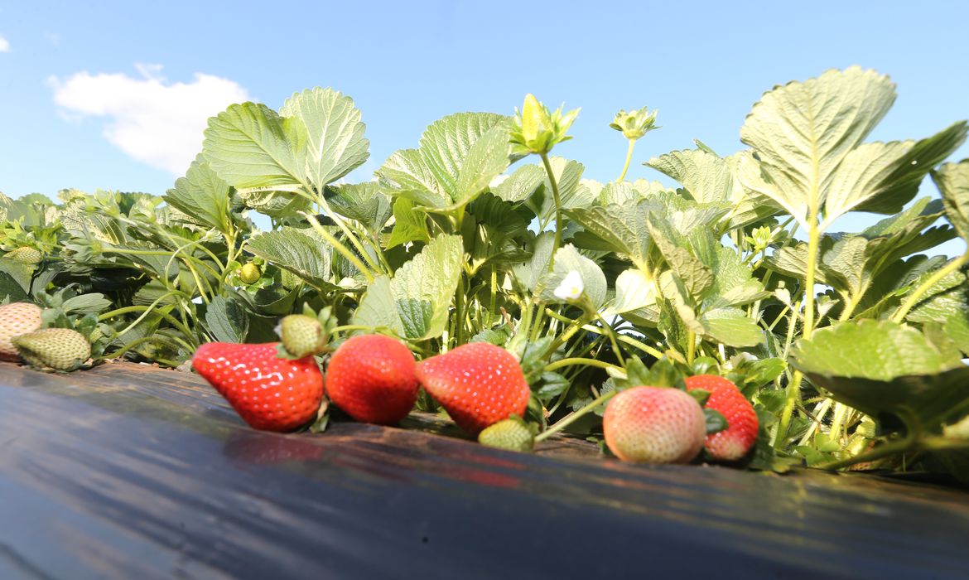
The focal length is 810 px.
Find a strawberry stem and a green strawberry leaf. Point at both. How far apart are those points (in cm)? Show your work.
Strawberry stem: pixel (574, 416), depth: about 27.6 cm
Green strawberry leaf: pixel (803, 147), depth: about 29.7 cm
Gap in the image plane: about 12.9 cm
Depth gap = 29.7 - 27.6 = 2.1 cm
Straight-line distance = sqrt(gap in the image plane^2 + depth gap^2) = sqrt(12.9^2 + 2.1^2) = 13.1 cm
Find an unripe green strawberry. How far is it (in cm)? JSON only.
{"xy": [654, 426], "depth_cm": 24.4}
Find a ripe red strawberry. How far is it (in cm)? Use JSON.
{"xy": [262, 383], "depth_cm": 26.8}
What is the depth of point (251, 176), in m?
0.377
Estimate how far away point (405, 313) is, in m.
0.323
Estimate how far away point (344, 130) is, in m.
0.390
